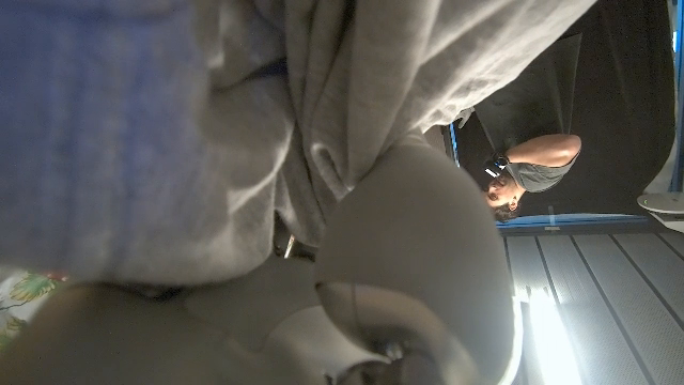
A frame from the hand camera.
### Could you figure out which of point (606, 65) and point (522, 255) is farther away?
point (522, 255)

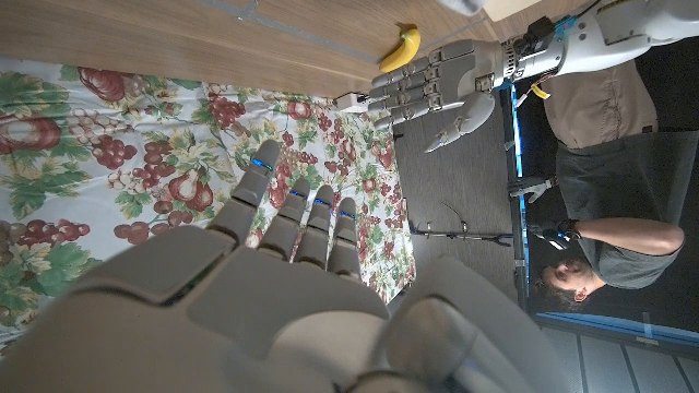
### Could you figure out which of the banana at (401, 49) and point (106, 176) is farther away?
the banana at (401, 49)

